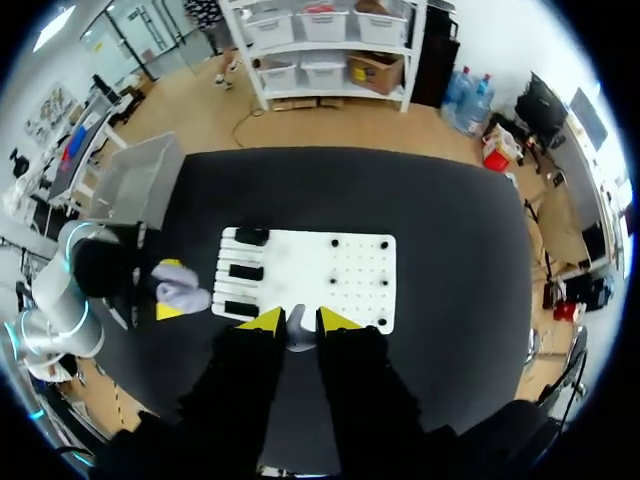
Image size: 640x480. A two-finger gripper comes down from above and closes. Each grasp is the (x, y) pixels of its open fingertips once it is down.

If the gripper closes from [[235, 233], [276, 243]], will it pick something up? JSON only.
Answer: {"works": true}

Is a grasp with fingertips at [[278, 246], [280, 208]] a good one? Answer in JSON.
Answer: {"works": false, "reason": "slips"}

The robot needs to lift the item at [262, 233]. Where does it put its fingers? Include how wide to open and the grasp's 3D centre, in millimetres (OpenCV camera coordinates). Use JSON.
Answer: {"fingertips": [[252, 252], [257, 225]], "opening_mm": 48, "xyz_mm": [-87, 9, 346]}

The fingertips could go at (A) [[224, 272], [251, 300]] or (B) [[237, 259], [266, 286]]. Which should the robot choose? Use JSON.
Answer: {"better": "B", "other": "slips"}

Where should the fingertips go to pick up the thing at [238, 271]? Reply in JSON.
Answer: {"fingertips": [[249, 286], [253, 262]]}

